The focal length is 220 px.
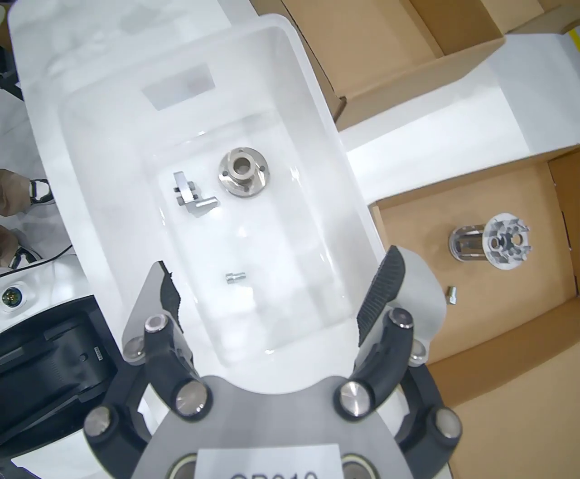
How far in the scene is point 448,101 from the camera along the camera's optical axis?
0.26 metres

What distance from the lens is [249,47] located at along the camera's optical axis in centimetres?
17.0

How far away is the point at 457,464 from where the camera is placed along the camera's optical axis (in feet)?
0.60

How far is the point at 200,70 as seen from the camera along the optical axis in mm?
176

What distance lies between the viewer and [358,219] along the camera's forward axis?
18.0 cm

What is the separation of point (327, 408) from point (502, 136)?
39.7 cm

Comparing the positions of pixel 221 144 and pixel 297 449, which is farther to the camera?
pixel 221 144

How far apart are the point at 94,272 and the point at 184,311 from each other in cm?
11.3

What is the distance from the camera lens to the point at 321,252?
0.847ft

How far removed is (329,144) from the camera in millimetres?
174

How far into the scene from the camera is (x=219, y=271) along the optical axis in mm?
252

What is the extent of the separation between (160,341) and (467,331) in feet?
1.10

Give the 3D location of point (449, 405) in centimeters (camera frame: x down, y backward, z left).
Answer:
(16.1, -19.6, -15.9)

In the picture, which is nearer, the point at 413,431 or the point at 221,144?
the point at 413,431

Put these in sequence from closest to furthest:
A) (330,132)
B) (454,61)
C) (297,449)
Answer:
(297,449)
(330,132)
(454,61)

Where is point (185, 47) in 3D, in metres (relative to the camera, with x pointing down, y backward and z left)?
(-0.147, -0.158, 0.077)

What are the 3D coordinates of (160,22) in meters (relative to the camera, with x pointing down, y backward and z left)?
(-0.271, -0.248, 0.156)

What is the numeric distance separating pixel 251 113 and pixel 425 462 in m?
0.30

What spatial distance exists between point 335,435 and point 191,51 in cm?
23.5

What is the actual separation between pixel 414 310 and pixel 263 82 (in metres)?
0.24

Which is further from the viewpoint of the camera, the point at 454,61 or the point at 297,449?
the point at 454,61

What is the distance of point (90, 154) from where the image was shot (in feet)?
0.60

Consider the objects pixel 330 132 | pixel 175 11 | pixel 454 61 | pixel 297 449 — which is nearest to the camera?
pixel 297 449
